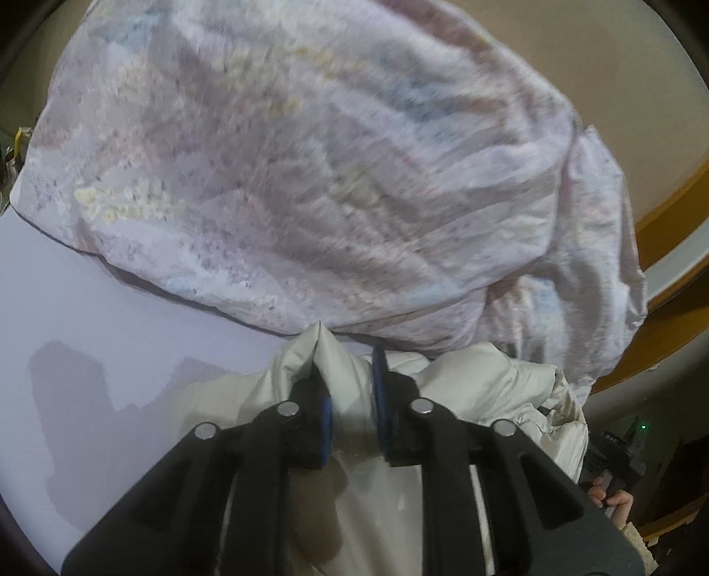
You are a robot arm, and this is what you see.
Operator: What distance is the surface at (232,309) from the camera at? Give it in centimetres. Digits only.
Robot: 19.6
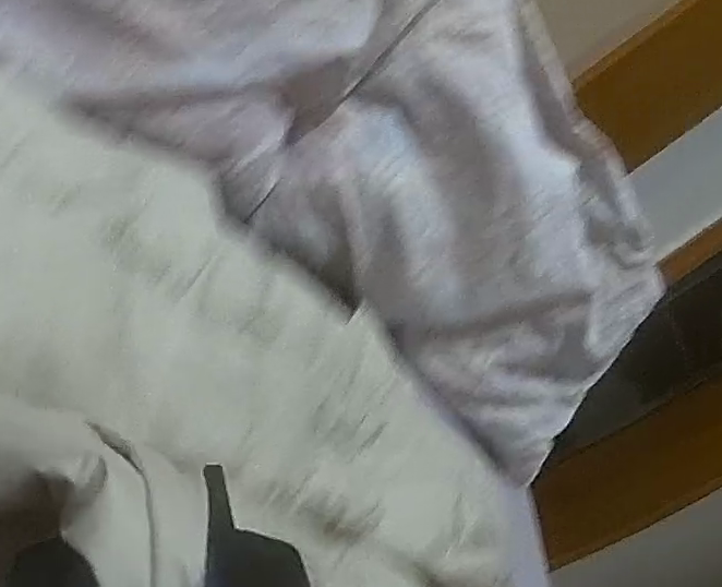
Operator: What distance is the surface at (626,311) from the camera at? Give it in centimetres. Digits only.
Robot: 82.4
